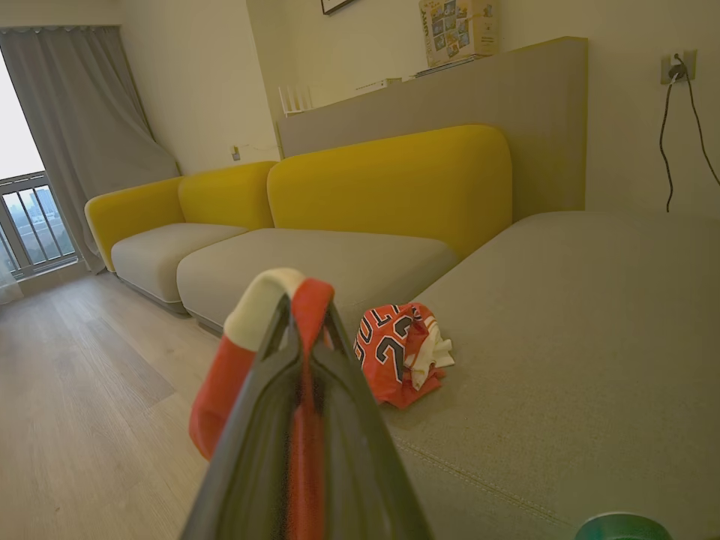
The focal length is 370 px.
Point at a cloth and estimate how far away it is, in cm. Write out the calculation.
Position in the image: (403, 351)
Endpoints: (375, 308), (427, 392)
Apparent size = √((427 − 375)² + (392 − 308)²) = 99 px
Actual size ≈ 14.0 cm
Depth = focal length × actual size / apparent size = 370 × 14.0 / 99 = 52.3 cm
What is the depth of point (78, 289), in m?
2.843
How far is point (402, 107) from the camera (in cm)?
158.6
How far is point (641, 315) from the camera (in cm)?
57.0
